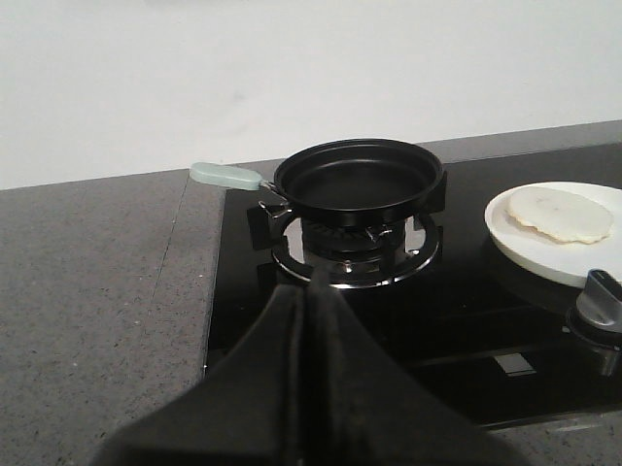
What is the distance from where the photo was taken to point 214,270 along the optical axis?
0.50m

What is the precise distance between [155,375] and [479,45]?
2.026 ft

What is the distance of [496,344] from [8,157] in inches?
27.42

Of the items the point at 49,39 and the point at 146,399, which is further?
the point at 49,39

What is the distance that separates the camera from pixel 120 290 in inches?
18.85

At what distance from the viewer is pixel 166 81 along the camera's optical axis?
676 millimetres

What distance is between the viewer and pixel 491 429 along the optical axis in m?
0.31

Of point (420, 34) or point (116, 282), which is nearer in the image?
point (116, 282)

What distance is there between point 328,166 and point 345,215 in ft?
0.47

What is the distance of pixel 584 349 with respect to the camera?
0.36 metres

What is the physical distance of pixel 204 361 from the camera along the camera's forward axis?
0.38 m

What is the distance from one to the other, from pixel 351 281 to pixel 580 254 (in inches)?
8.70

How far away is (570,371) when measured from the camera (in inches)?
13.59

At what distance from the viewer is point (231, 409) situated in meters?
0.06

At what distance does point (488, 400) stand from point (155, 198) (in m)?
0.49

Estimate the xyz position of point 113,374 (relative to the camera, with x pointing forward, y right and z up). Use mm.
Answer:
(382, -158, -129)

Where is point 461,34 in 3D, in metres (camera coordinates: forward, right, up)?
(0.692, 0.215, 0.256)

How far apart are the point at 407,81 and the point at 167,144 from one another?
1.227 ft

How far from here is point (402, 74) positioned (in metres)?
0.71

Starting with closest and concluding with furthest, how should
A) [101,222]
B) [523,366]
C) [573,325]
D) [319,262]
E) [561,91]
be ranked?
[523,366] → [573,325] → [319,262] → [101,222] → [561,91]

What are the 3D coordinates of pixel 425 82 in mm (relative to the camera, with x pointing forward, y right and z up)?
(722, 171, 195)

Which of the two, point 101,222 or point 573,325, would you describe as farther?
point 101,222

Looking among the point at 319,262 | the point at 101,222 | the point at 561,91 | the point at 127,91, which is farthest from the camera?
the point at 561,91
